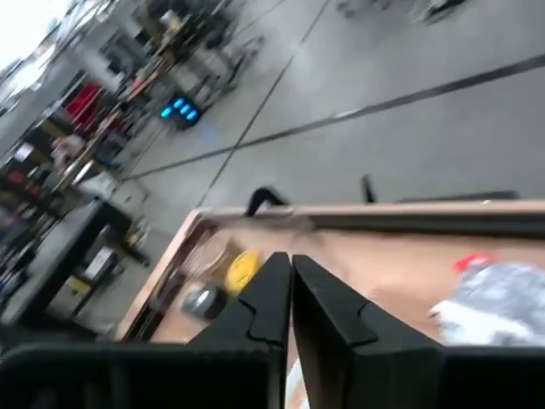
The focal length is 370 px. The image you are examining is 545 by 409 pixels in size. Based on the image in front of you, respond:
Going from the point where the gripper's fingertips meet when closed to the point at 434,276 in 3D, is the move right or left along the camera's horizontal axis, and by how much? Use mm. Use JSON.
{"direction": "right", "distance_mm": 160}

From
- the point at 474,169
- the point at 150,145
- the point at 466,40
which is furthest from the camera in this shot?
the point at 150,145

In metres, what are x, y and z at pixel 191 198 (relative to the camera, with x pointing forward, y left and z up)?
(3.551, 0.790, 0.060)

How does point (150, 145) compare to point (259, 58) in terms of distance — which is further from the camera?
point (150, 145)

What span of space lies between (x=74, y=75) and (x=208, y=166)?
2537 millimetres

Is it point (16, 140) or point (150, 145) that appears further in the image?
point (150, 145)

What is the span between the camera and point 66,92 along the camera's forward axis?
15.497 ft

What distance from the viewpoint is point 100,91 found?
4.943 meters

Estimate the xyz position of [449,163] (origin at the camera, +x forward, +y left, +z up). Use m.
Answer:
(1.706, -0.801, 0.188)

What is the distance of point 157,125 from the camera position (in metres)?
5.476

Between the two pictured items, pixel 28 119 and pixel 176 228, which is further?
pixel 28 119

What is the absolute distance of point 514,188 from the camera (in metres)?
1.403

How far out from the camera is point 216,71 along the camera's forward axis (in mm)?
5183

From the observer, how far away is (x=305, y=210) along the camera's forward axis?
583mm

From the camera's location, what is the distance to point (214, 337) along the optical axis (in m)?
0.059

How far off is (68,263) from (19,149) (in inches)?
170.52

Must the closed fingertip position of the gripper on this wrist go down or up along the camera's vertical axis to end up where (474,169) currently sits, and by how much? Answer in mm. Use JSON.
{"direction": "up", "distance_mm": 165}

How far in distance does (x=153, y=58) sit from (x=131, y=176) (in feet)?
5.670

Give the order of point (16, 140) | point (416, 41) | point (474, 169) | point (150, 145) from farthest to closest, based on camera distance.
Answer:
1. point (150, 145)
2. point (16, 140)
3. point (416, 41)
4. point (474, 169)

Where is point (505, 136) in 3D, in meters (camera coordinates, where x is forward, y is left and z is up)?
(1.583, -0.979, 0.284)

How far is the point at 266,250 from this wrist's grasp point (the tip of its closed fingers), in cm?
50.9

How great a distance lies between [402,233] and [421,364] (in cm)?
43.1

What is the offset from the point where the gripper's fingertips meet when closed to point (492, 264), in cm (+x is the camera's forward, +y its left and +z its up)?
(19.7, -17.3, -2.9)

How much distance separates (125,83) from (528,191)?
16.497 feet

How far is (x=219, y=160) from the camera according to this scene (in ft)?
12.106

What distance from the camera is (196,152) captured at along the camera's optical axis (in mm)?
4307

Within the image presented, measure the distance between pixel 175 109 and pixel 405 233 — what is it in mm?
4990
